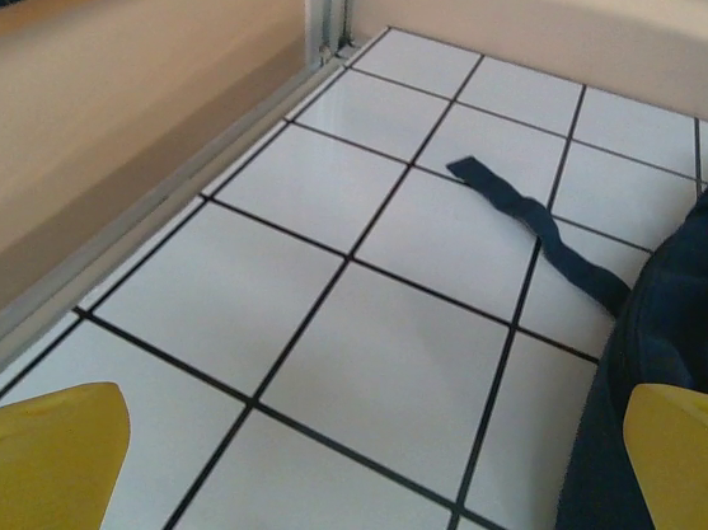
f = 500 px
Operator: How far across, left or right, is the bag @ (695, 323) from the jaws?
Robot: From here, 14.0 centimetres right.
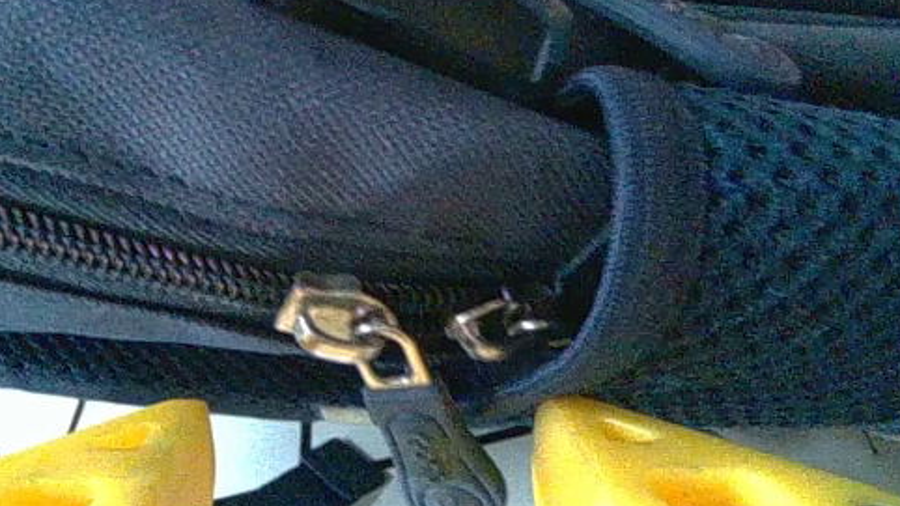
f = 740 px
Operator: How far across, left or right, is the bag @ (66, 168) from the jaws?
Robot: From here, 3.2 centimetres left.
